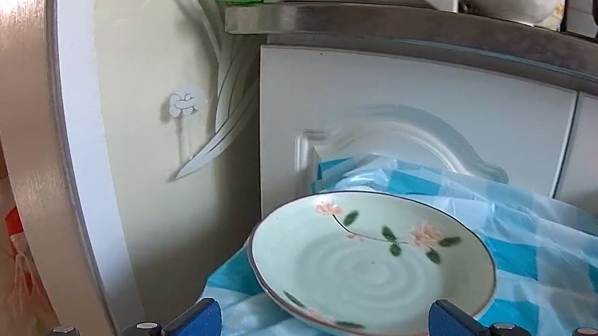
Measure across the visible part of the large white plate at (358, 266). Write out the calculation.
Actual span ≈ 16.5 cm
Edge pixels: (249, 252), (495, 280)
Span in pixels = √((495 − 249)² + (280 − 252)²) = 248 px
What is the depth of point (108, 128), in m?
0.357
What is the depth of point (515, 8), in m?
0.362
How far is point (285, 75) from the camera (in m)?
0.474
